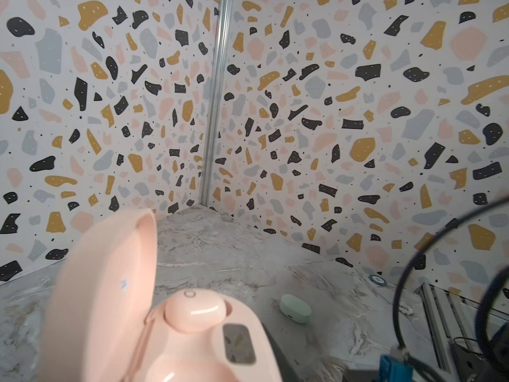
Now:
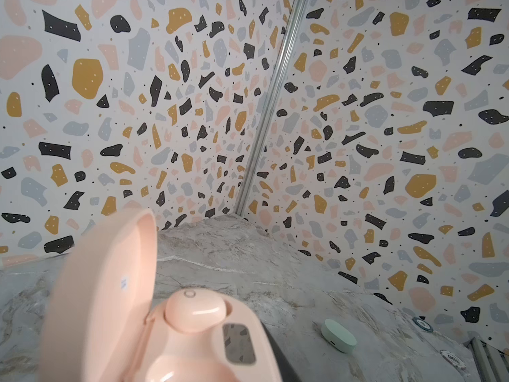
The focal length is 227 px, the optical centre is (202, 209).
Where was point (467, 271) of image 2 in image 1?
[411, 223]
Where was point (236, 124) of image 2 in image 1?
[183, 114]
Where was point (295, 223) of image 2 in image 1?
[257, 203]
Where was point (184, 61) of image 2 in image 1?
[108, 58]
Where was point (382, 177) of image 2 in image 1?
[328, 147]
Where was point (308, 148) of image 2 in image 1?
[258, 129]
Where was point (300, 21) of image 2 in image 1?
[232, 0]
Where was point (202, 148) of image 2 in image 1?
[150, 145]
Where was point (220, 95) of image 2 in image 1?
[159, 87]
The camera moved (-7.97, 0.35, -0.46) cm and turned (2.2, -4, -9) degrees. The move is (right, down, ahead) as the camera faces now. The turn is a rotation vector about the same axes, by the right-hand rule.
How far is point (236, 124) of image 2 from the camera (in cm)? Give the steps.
Same point in image 1: (183, 114)
Lens distortion: small, but non-square pixels can throw off triangulation
Depth ≈ 75.9 cm
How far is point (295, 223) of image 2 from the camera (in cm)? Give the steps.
Same point in image 1: (257, 203)
Lens distortion: small
Without the rotation = (257, 203) rotated by (-2.2, 4, 9) degrees = (274, 222)
Parallax in x = 274 - 295 = -21 px
Pixels from centre = 274 - 202 = 72 px
Depth = (focal length · move right - pixels from centre · move ahead) / parallax = (227 · (-7.97) - 72 · (-0.46)) / (-21) = (-1809.19 - (-33.12)) / (-21) = -1776.07 / (-21) = 84.6 cm
